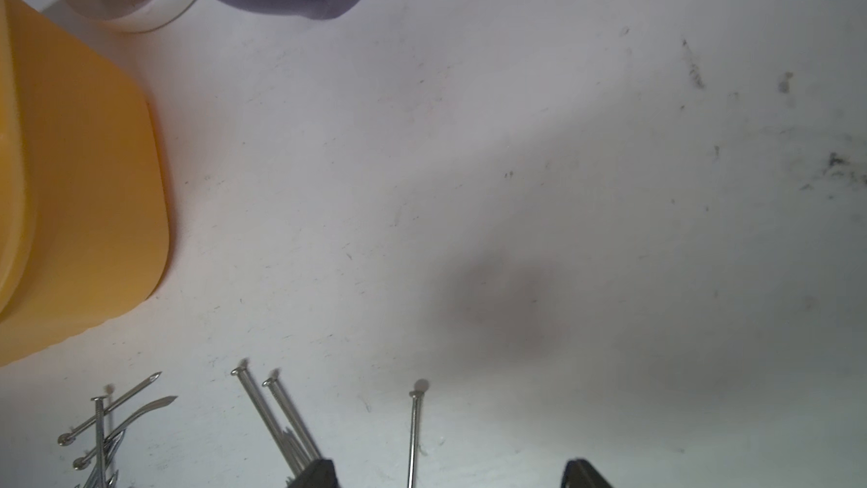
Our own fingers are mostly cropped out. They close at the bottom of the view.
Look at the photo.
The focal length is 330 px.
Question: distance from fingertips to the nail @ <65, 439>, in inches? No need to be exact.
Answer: 10 inches in a straight line.

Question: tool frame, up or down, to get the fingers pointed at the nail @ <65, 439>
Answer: Go down.

